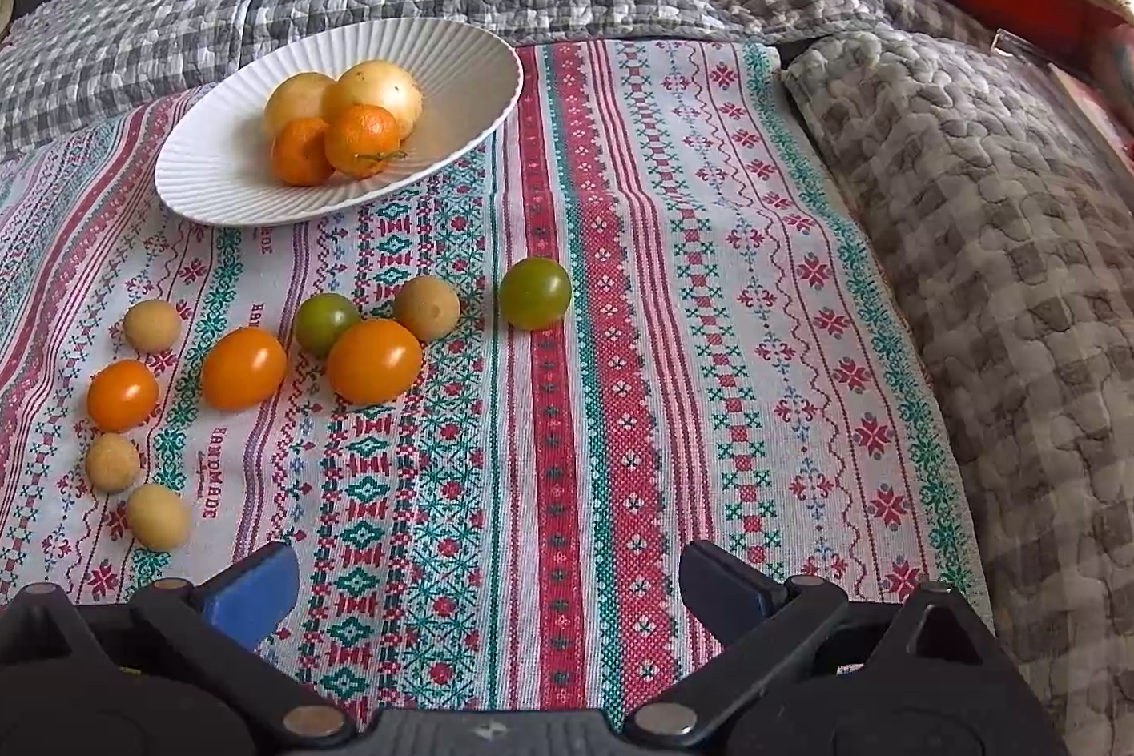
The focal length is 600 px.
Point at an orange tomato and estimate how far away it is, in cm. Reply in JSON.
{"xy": [375, 357], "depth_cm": 21.8}
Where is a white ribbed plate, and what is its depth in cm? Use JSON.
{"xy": [211, 169], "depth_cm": 29.8}
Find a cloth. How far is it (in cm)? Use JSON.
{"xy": [491, 530], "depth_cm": 20.2}
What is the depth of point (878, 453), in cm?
19.3
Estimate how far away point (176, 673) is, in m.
0.069
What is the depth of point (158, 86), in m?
0.388
